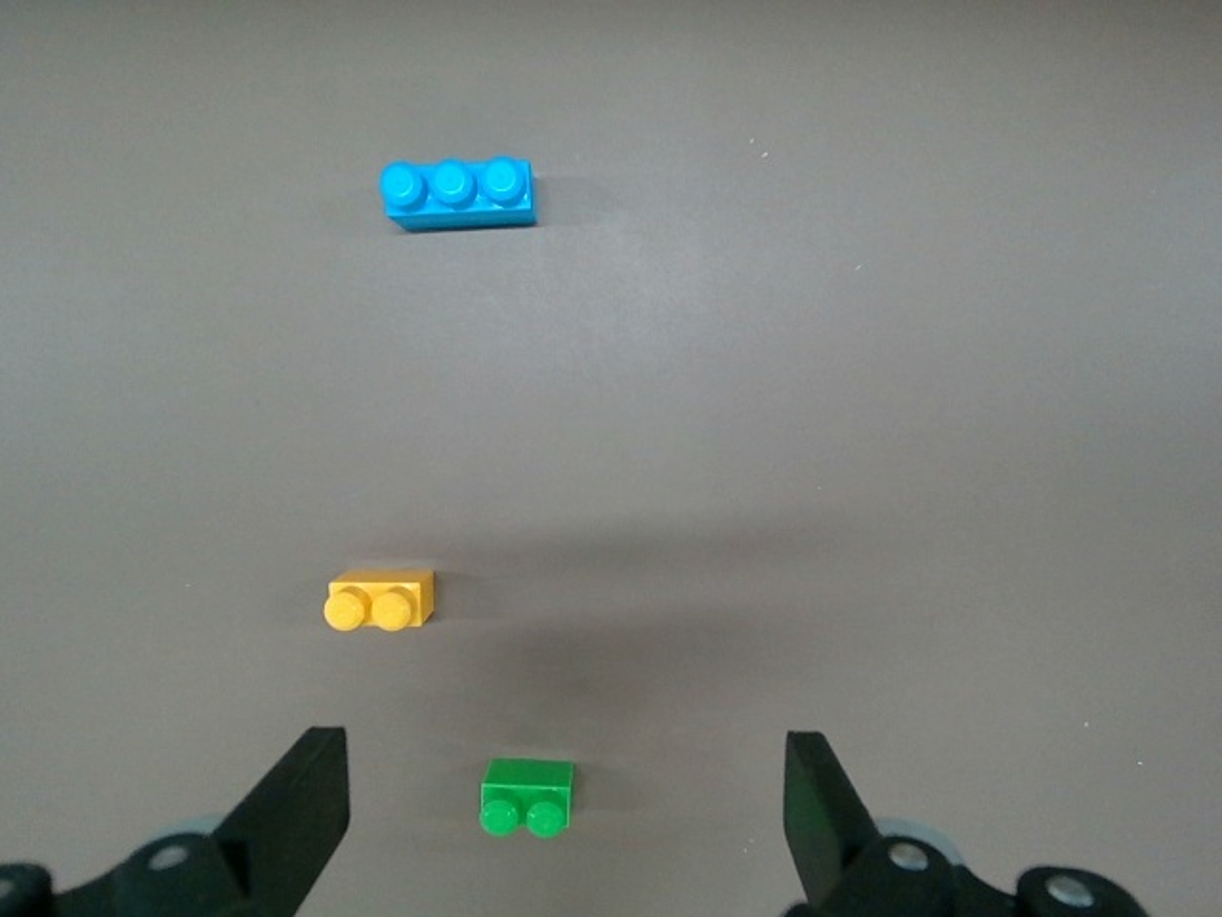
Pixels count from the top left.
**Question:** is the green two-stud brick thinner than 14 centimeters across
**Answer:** Yes.

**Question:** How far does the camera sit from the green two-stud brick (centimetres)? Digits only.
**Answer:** 51.7

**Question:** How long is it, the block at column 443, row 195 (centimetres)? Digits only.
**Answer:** 9.4

